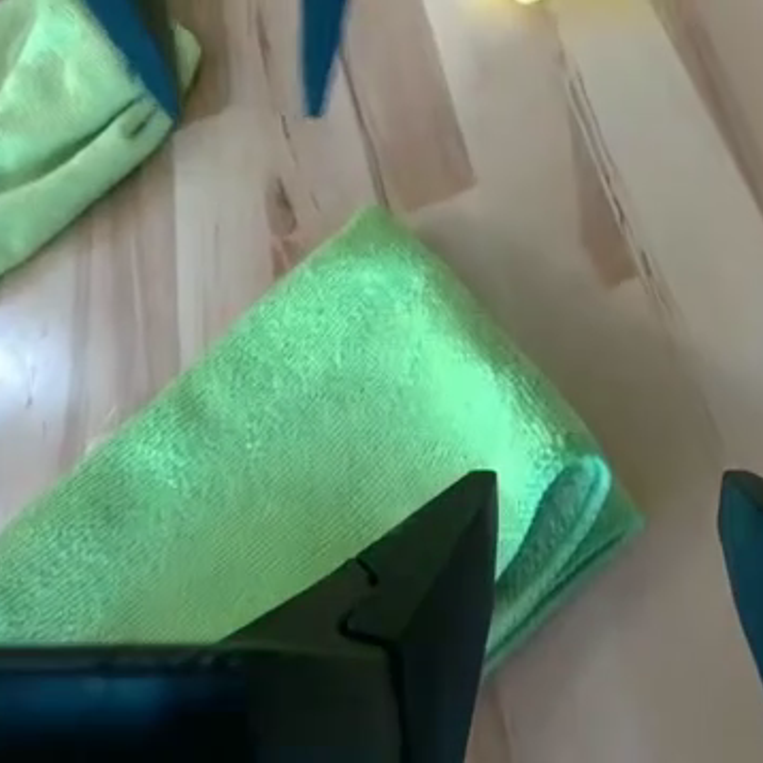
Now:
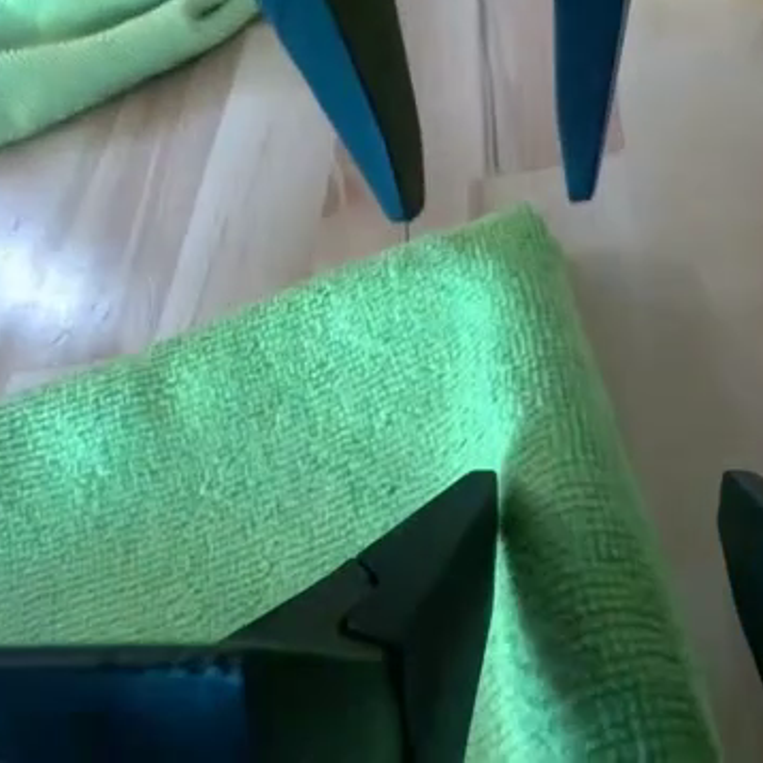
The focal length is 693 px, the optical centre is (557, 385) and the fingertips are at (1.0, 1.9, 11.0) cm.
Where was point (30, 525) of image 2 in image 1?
[150, 512]
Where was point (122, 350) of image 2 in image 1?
[159, 392]
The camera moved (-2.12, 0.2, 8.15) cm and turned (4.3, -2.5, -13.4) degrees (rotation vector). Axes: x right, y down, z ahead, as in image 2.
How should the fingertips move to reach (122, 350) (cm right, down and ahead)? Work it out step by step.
In image 1: (159, 392)
Lens distortion: small
With the camera's turn undone = (159, 392) rotated by (-4.3, 2.5, 13.4) degrees = (201, 356)
Disparity in x = 201 − 122 = 79 px
Pixels from centre = 201 − 557 = -356 px
Depth = (focal length × move right − pixels from centre × move ahead) / disparity = (693 × (-2.12) − (-356) × 8.15) / 79 = (-1469.16 − (-2901.4)) / 79 = 1432.24 / 79 = 18.1 cm
Right of the camera = (x − centre x) × depth / focal length = (122 − 557) × 18.1 / 693 = -11.4 cm
Down from the camera = (y − centre y) × depth / focal length = (350 − 385) × 18.1 / 693 = -0.9 cm
Offset = (right, down, depth) − fingertips = (-11.4, -0.9, 18.1) − (1.0, 1.9, 11.0) = (-12.4, -2.8, 7.1) cm
Between the fingers? no
